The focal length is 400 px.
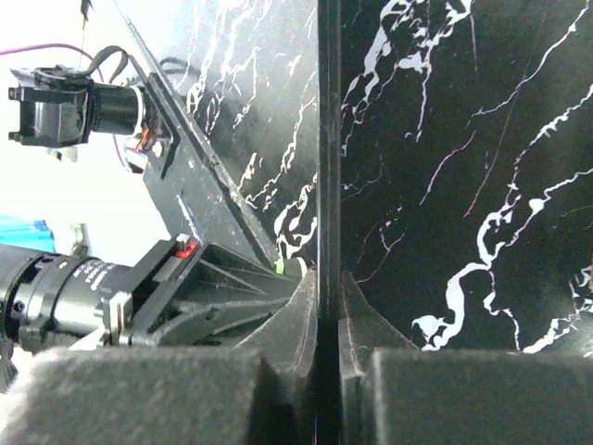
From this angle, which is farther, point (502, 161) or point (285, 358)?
point (502, 161)

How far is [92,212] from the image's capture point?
0.797 metres

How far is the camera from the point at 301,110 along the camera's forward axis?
32.0 centimetres

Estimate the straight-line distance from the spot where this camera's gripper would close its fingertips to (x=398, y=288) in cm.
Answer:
12.7

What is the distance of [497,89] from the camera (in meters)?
0.201

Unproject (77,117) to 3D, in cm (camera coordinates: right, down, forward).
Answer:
(-24.6, -11.9, 47.7)

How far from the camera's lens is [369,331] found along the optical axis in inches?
3.49

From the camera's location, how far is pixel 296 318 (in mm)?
98

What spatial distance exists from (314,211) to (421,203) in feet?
0.319

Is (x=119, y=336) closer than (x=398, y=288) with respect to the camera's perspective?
Yes

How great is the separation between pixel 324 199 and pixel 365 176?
18.0 centimetres

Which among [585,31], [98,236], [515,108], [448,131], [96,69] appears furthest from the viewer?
[98,236]

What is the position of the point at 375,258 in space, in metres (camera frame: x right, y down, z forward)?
(0.055, 0.024, 0.271)

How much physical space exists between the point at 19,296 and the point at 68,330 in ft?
0.104

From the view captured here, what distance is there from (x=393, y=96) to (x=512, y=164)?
0.293 feet

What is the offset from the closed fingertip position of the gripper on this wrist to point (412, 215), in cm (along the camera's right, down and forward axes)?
(6.7, -2.3, 9.7)

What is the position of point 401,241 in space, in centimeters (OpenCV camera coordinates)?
(6.8, 1.2, 25.4)

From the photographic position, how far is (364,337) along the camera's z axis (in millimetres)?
84

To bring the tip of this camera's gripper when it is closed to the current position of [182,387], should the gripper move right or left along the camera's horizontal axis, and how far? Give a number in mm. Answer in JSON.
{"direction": "left", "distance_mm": 16}

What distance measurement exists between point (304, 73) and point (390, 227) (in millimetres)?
143

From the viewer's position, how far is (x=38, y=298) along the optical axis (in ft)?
0.737

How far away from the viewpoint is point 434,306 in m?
0.238

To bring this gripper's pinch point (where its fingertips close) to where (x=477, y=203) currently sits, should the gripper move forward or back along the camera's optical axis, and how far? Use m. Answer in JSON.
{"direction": "forward", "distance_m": 0.064}

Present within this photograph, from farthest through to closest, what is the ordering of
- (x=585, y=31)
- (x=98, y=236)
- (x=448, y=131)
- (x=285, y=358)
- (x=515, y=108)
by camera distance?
(x=98, y=236) → (x=448, y=131) → (x=515, y=108) → (x=585, y=31) → (x=285, y=358)

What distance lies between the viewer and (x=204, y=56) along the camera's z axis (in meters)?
0.433

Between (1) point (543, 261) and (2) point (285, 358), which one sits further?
(1) point (543, 261)

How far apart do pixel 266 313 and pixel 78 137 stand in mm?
364
